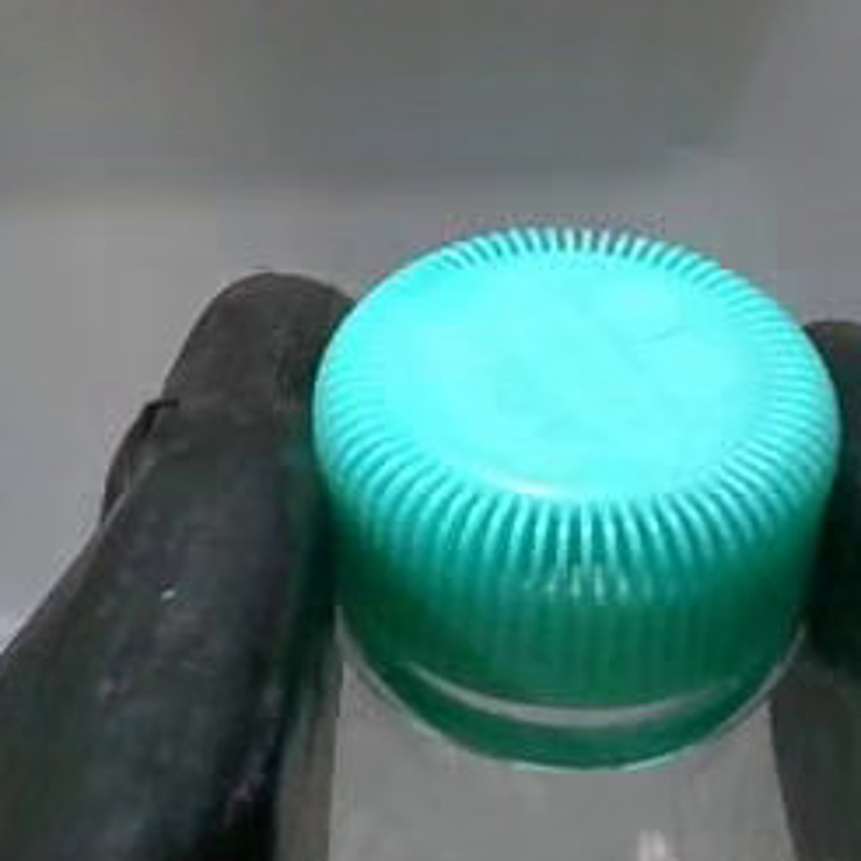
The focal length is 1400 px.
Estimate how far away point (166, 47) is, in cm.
21.3
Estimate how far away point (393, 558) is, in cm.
7.5
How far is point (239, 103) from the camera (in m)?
0.217
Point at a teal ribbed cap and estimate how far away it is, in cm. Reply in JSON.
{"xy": [575, 432], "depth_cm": 7.6}
